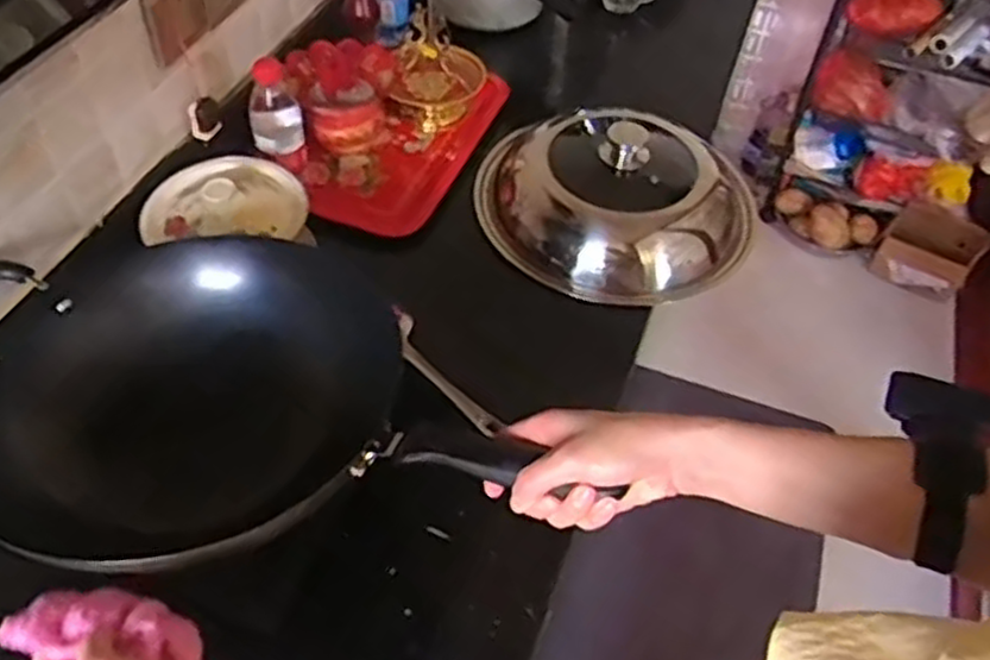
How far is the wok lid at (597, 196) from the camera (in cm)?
107.3
